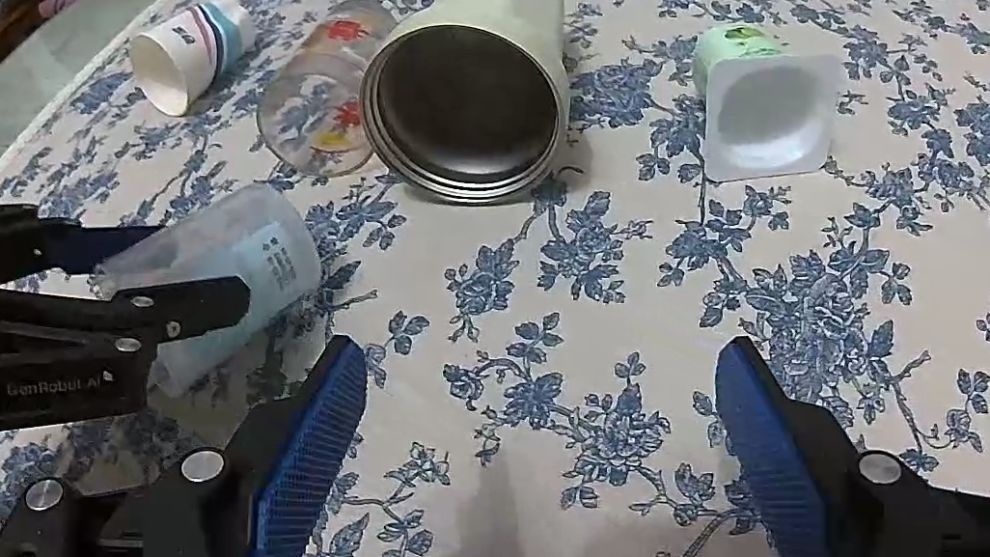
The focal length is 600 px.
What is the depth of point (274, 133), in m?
0.327
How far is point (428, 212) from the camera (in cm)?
27.9
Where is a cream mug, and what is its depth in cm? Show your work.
Position in the image: (476, 96)
Endpoints: (360, 89), (567, 73)
Size in the image = √((567 - 360)² + (89 - 73)²) = 208 px
Actual size ≈ 8.9 cm
Depth = focal length · actual size / size in the image = 600 · 8.9 / 208 = 25.7 cm
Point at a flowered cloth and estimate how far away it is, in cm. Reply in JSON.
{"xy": [881, 318], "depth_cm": 20.7}
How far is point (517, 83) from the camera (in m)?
0.277
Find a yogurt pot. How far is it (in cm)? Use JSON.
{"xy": [760, 105], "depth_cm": 25.0}
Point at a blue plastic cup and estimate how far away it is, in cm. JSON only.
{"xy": [269, 260], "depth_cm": 21.1}
